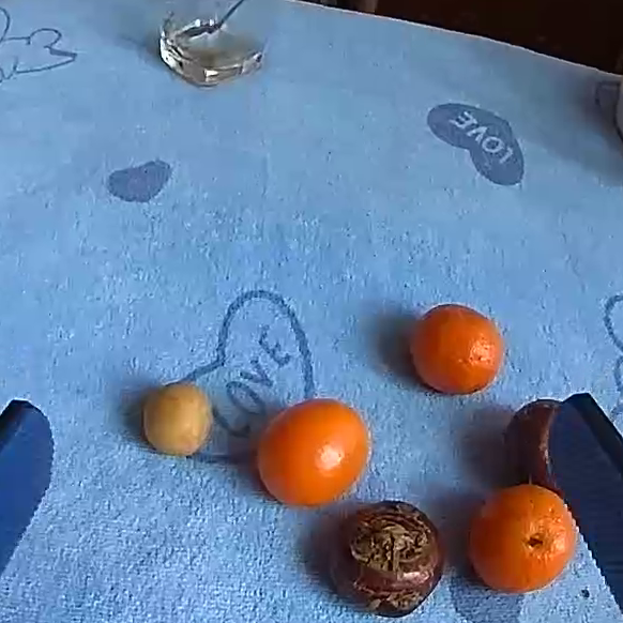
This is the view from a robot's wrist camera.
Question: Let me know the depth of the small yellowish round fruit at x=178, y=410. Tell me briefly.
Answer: Roughly 22.2 cm.

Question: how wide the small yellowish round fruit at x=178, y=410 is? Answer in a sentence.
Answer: That'd be about 2.4 cm.

